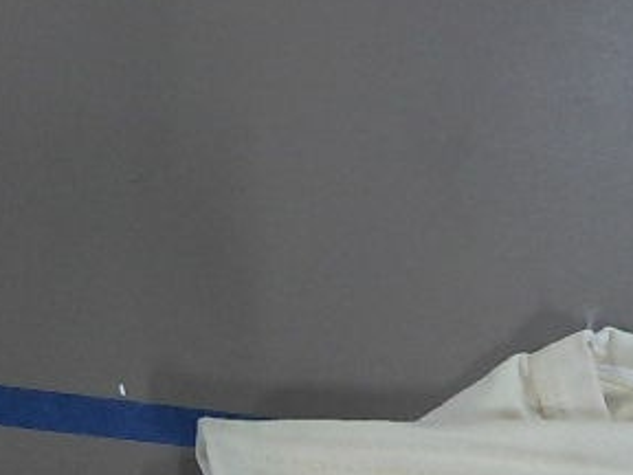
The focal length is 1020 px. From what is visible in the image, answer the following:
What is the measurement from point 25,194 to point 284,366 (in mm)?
84

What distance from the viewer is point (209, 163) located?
0.944ft

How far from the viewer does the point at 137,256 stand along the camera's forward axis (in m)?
0.280

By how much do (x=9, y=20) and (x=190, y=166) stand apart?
6.4 centimetres

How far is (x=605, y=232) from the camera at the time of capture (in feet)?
0.984

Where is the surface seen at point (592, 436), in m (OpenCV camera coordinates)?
(0.076, 0.055, 0.280)

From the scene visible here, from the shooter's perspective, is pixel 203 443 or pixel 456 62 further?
pixel 456 62

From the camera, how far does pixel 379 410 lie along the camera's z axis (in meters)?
0.281

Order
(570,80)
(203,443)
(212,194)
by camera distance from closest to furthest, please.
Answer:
(203,443)
(212,194)
(570,80)

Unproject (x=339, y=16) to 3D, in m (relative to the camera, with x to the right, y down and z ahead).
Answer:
(0.007, -0.066, 0.302)

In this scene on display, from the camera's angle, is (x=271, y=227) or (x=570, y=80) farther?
(x=570, y=80)

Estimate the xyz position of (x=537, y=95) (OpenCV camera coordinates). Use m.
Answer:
(0.067, -0.043, 0.305)

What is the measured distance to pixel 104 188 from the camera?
283 mm

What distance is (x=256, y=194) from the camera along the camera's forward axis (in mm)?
288

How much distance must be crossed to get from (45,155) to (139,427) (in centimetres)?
7.8

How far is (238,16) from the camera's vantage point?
0.975ft

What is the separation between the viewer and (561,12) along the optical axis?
0.312 metres

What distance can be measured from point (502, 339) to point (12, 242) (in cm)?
13.7

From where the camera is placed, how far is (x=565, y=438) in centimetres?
27.9

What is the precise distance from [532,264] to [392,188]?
0.153 feet

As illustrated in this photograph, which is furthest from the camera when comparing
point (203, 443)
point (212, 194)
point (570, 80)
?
point (570, 80)

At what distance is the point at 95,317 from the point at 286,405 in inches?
2.21

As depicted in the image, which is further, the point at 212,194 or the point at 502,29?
the point at 502,29
